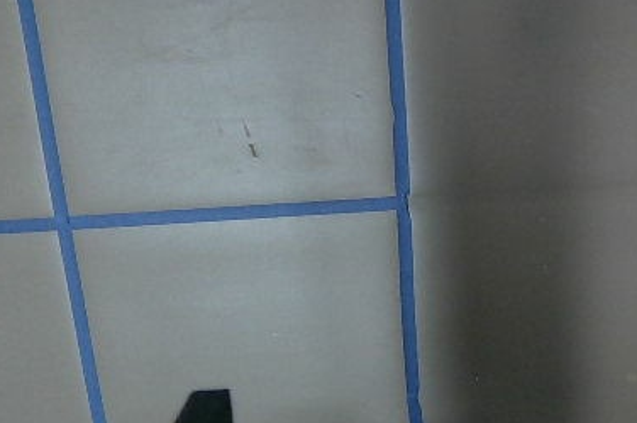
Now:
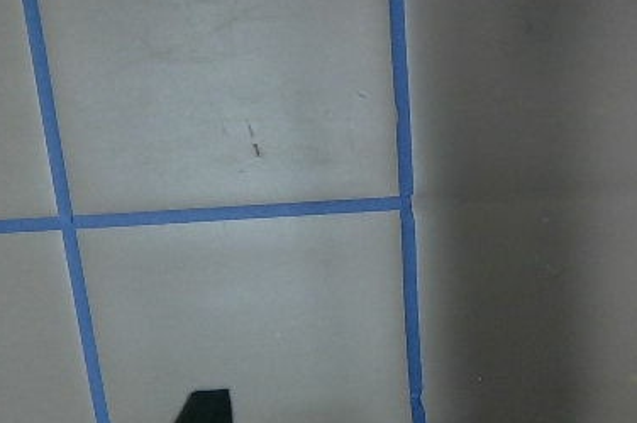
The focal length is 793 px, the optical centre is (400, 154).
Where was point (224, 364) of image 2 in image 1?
[220, 365]
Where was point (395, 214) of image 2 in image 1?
[392, 214]
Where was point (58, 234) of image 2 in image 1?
[54, 235]
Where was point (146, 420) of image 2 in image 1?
[143, 421]
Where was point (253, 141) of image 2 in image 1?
[249, 141]
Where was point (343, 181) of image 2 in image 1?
[339, 182]
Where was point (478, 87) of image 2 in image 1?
[475, 86]
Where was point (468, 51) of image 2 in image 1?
[464, 51]
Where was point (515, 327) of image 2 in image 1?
[513, 327]
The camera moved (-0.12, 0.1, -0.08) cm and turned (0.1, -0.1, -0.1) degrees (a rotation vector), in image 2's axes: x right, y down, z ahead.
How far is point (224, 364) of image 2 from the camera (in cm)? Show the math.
In image 1: (220, 365)
Lens distortion: small
Corrected for the turn = (220, 365) rotated by (-0.1, 0.1, 0.1) degrees = (221, 366)
Disparity in x = 221 − 224 = -3 px, too small to triangulate
Depth ≈ 58.6 cm
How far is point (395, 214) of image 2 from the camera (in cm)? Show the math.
In image 1: (392, 214)
Lens distortion: small
Corrected for the turn = (392, 214) rotated by (-0.1, 0.1, 0.1) degrees = (393, 215)
Disparity in x = 393 − 395 = -2 px, too small to triangulate
Depth ≈ 55.7 cm
